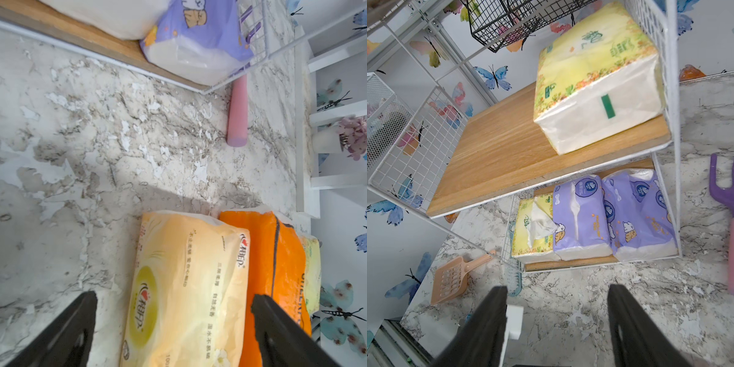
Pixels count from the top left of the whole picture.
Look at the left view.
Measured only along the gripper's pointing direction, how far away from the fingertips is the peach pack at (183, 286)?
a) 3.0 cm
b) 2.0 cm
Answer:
a)
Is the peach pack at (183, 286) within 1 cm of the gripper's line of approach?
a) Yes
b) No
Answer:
b)
